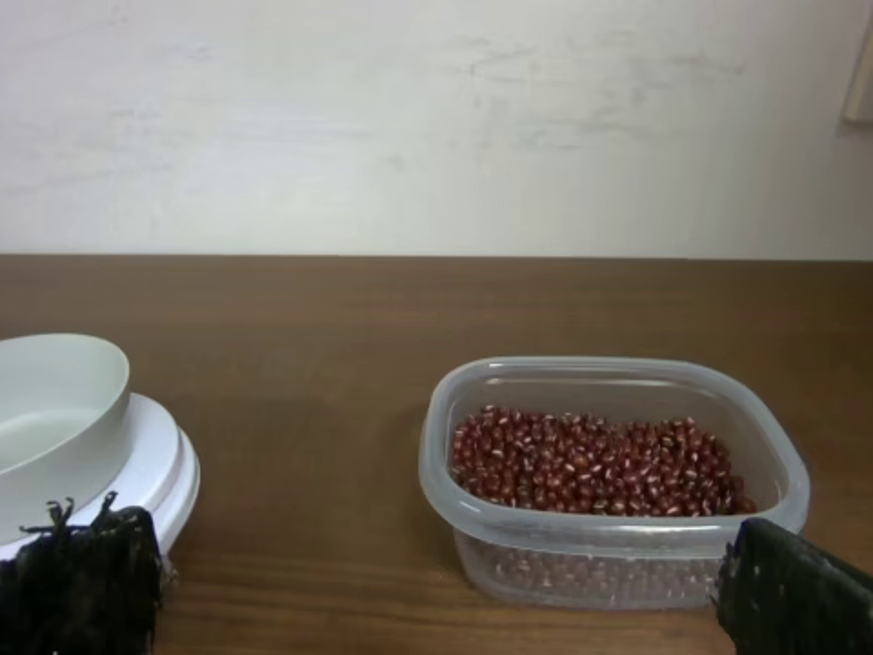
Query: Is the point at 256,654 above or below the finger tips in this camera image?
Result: below
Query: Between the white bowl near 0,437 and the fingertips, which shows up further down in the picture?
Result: the fingertips
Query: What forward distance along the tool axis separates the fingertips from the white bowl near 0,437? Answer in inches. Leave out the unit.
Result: 7.3
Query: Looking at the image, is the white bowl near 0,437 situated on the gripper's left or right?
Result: left
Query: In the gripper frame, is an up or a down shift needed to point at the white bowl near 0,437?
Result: down
